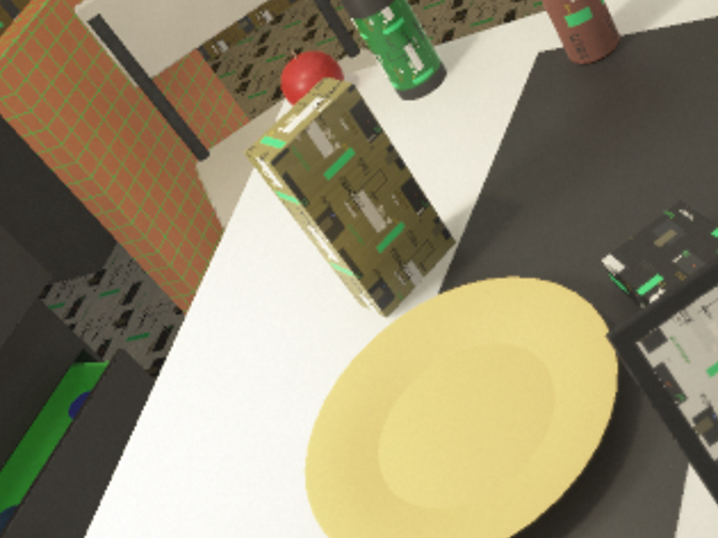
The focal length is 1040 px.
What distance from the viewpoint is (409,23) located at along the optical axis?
3.415ft

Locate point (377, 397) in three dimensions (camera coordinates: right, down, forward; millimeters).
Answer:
(14, 96, 789)

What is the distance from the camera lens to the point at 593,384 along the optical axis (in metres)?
0.680

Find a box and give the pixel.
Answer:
[352, 194]

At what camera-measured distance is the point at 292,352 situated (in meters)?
0.896

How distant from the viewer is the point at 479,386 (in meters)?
0.749

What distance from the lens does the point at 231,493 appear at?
81.5 centimetres

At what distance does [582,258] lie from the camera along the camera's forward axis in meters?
0.790

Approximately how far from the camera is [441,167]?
976 millimetres

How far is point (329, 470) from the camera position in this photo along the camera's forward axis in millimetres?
753

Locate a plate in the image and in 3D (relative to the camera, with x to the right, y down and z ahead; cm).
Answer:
(461, 422), at (7.2, 10.7, 73.4)
